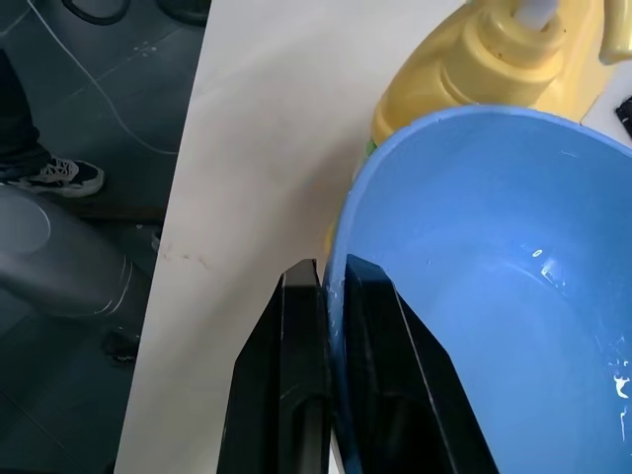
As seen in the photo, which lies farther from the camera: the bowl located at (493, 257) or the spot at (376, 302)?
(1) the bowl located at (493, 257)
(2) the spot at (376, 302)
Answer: (1)
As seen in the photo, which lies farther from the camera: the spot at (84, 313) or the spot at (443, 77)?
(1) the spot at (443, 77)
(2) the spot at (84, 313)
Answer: (2)
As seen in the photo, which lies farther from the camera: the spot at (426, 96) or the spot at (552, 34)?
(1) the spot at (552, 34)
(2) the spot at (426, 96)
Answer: (2)
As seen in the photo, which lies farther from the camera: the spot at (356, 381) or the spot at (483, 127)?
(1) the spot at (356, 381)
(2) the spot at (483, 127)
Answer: (2)
